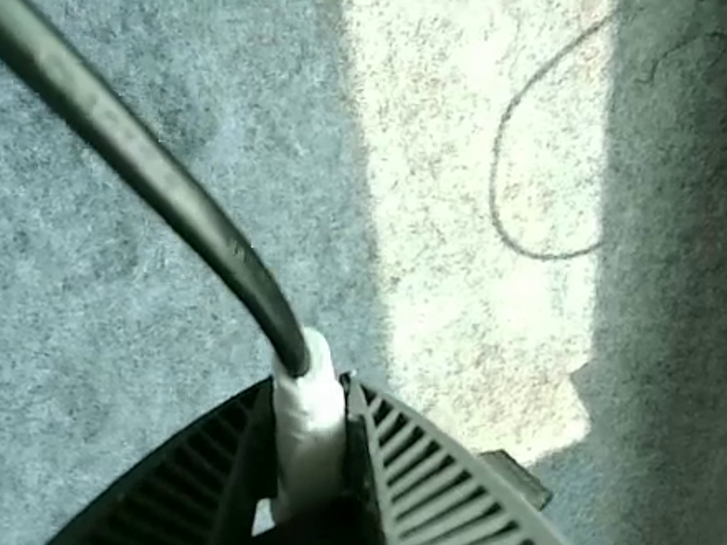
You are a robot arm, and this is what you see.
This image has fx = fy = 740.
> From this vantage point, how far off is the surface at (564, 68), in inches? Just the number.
11.4
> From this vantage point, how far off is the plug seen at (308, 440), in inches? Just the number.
4.6
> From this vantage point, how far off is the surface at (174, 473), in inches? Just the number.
4.0
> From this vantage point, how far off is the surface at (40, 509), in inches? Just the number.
11.2
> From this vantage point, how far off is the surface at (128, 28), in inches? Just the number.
8.4
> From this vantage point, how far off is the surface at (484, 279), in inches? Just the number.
12.9
